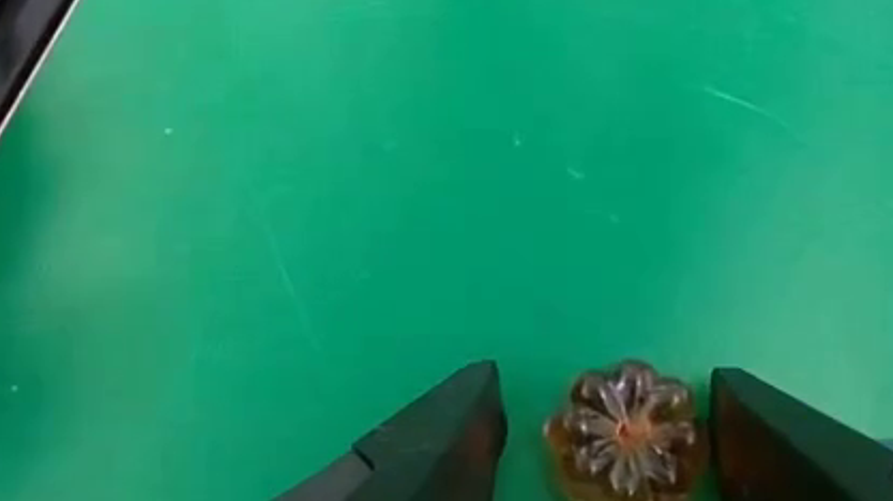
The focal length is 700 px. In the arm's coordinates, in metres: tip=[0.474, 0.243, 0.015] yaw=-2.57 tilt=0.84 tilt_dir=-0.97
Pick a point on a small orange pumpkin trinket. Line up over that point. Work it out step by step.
Small orange pumpkin trinket: pixel (624, 442)
Going straight down, the gripper lands at: (609, 395)
Gap right in the picture ≈ 0.001 m
Gap up in the picture ≈ -0.010 m
Picture right, in the arm's axes = (cos(yaw), sin(yaw)) = (cos(-2.57), sin(-2.57)) = (-0.841, -0.541)
Picture up, in the arm's axes = (-sin(yaw), cos(yaw)) = (0.541, -0.841)
Move = gap right · picture right + gap up · picture up = 0.001 · (-0.841, -0.541) + (-0.010) · (0.541, -0.841) = (-0.006, 0.008) m
Target = tip + move = (0.474, 0.243) + (-0.006, 0.008) = (0.468, 0.251) m
Length of the move = √((-0.006)² + 0.008²) = 0.010 m
Already lined up (within 0.02 m)? 0.010 < 0.02, so yes
